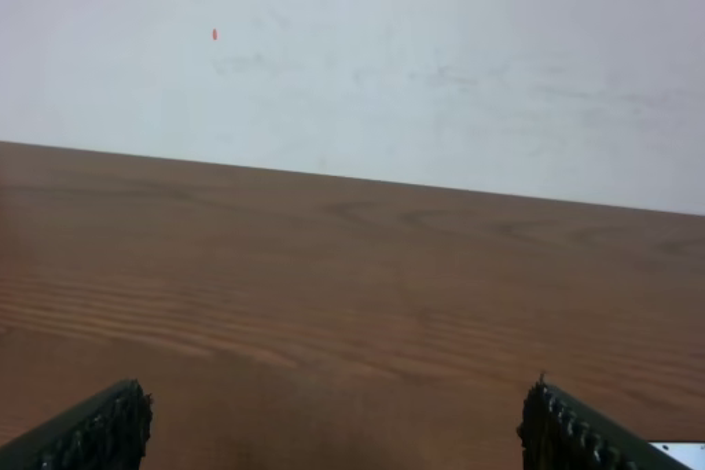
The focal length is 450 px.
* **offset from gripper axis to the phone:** Right 0.230 meters; down 0.169 meters
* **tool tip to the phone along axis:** 0.122 meters
